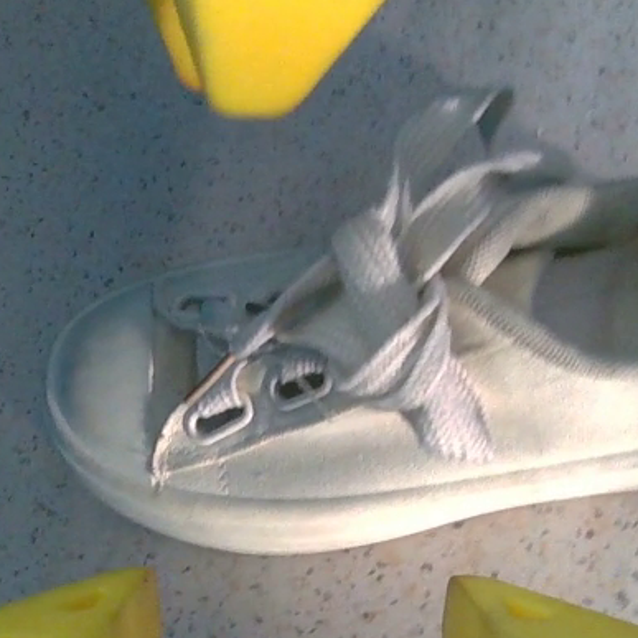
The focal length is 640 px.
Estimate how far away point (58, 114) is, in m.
0.326
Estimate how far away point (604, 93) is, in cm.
25.3
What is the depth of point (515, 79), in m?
0.265
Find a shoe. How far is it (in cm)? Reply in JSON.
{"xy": [513, 335], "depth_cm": 14.3}
